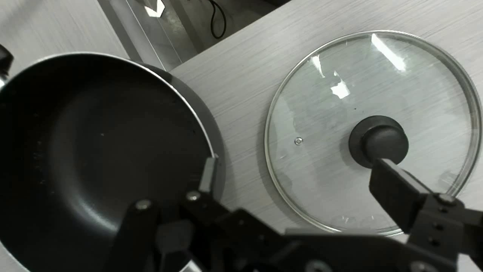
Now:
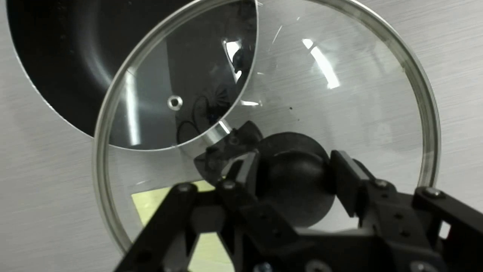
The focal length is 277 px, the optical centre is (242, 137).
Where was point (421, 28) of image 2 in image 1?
[390, 100]
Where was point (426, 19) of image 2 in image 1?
[392, 90]
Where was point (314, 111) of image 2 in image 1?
[302, 199]
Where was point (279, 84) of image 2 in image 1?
[258, 180]
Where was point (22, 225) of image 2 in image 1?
out of view
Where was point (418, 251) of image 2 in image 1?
on the gripper
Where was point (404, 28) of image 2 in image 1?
[372, 104]
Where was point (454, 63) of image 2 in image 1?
[437, 127]
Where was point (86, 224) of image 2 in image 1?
out of view
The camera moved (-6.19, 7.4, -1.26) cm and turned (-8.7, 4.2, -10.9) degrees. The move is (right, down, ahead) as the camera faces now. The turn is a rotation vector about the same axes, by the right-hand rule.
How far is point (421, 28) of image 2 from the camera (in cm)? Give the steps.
Match in image 1: (390, 100)
Lens distortion: small
Corrected for the turn = (390, 100) rotated by (8.7, -4.2, 10.9) degrees = (376, 85)
Shift in y = 85 − 28 = 57 px
Pixels from centre = 85 − 137 = -52 px
Depth = (focal length × move down − pixels from centre × move ahead) / shift = (277 × 7.4 − (-52) × (-1.26)) / 57 = (2049.8 − 65.52) / 57 = 1984.28 / 57 = 34.8 cm
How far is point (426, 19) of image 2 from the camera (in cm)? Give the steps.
Match in image 1: (392, 90)
Lens distortion: small
Corrected for the turn = (392, 90) rotated by (8.7, -4.2, 10.9) degrees = (381, 76)
Shift in y = 76 − 19 = 57 px
Pixels from centre = 76 − 137 = -61 px
Depth = (focal length × move down − pixels from centre × move ahead) / shift = (277 × 7.4 − (-61) × (-1.26)) / 57 = (2049.8 − 76.86) / 57 = 1972.94 / 57 = 34.6 cm
